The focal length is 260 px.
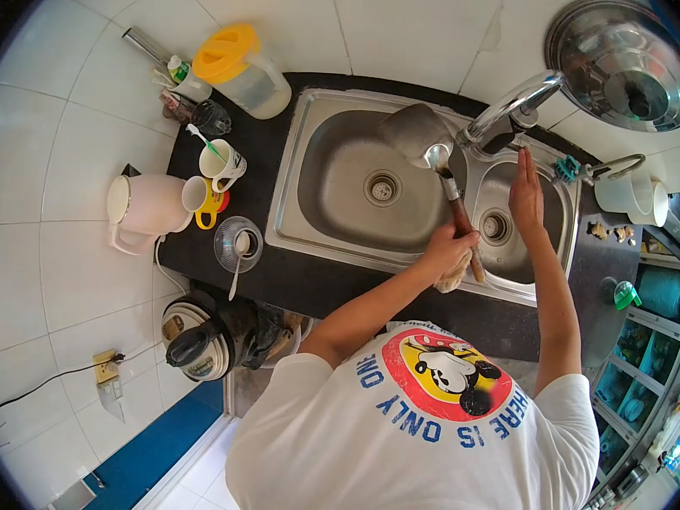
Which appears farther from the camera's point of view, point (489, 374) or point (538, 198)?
point (538, 198)

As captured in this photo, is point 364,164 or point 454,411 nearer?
point 454,411

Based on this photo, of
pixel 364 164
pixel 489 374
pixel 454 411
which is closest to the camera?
pixel 454 411

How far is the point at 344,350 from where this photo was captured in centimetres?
37.0

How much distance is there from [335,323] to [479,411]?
9.17 inches

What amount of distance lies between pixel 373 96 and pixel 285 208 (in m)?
0.33

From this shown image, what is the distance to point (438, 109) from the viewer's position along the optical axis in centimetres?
48.6

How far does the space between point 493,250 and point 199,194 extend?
30.03 inches

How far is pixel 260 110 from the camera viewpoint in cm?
53.3

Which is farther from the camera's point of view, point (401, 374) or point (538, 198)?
point (538, 198)

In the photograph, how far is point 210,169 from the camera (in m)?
0.49

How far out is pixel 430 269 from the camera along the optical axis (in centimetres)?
36.5

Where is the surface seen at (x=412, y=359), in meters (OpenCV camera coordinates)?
(0.077, 0.111, 0.255)

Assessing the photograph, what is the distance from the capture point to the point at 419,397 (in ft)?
0.70

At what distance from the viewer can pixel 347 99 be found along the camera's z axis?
20.34 inches

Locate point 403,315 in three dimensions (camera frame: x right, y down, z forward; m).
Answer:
(0.141, 0.135, 0.558)

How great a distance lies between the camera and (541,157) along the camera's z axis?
450 mm

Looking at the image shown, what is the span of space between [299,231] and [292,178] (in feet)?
0.39

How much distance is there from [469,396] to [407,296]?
7.48 inches

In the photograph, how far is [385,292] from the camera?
37.3 cm

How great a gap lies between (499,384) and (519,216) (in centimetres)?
30.9

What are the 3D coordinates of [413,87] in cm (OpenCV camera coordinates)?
(16.5, -38.2, 48.8)

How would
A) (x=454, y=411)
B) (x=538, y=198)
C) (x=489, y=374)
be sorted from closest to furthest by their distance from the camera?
(x=454, y=411) < (x=489, y=374) < (x=538, y=198)
